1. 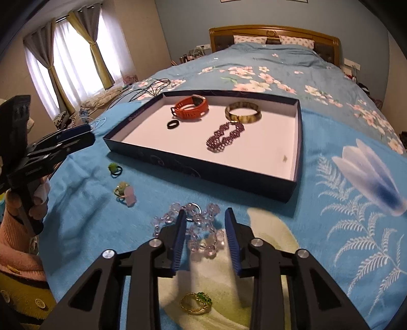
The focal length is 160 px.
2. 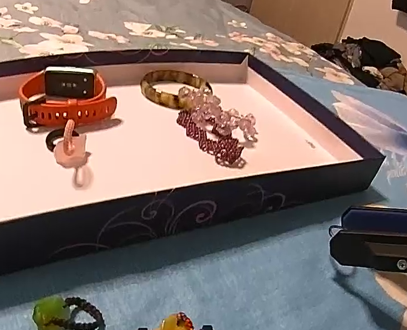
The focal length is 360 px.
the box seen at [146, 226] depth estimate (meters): 0.162
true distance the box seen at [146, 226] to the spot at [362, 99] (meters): 0.389
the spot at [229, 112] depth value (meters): 0.278
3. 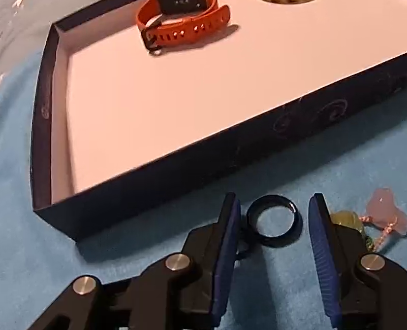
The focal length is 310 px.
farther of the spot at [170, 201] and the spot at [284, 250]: spot at [170, 201]
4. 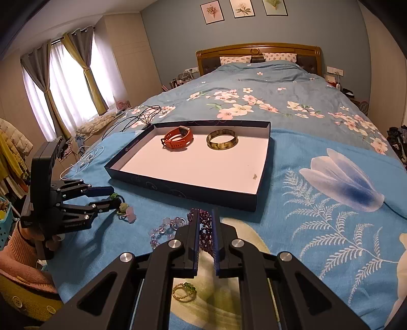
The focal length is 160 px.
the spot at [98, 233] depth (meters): 0.191
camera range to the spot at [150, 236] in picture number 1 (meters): 0.136
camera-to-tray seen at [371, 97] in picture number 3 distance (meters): 0.139
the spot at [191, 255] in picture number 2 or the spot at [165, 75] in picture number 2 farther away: spot at [165, 75] in picture number 2
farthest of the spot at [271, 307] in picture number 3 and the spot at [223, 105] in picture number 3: spot at [223, 105] in picture number 3
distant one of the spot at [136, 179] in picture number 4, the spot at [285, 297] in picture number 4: spot at [136, 179] in picture number 4
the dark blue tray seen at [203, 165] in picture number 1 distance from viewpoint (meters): 0.149
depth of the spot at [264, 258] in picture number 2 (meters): 0.178
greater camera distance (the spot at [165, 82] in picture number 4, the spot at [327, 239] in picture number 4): spot at [165, 82] in picture number 4
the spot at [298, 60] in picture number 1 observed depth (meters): 0.957
